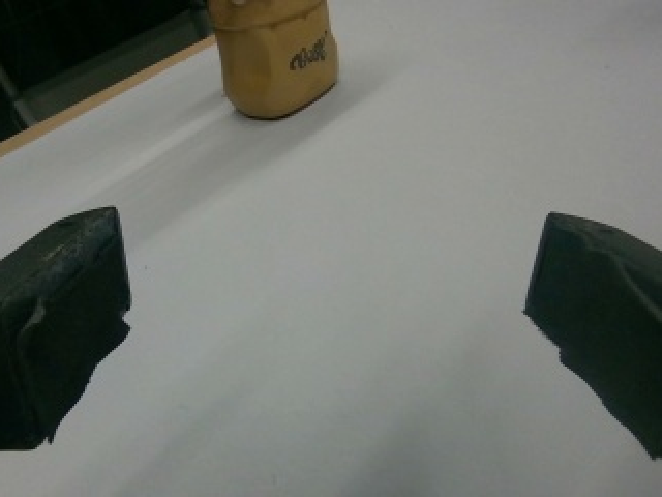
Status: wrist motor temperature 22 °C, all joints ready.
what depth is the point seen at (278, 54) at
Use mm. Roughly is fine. 278 mm
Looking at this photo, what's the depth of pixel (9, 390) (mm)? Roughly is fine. 62 mm
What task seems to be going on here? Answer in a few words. Reaching to pick something up
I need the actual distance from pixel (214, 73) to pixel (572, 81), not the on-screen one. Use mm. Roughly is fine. 284 mm
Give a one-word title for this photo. Gripper
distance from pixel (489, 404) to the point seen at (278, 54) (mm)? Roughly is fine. 232 mm
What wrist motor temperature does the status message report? 22 °C
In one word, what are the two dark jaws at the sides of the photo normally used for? Grasping
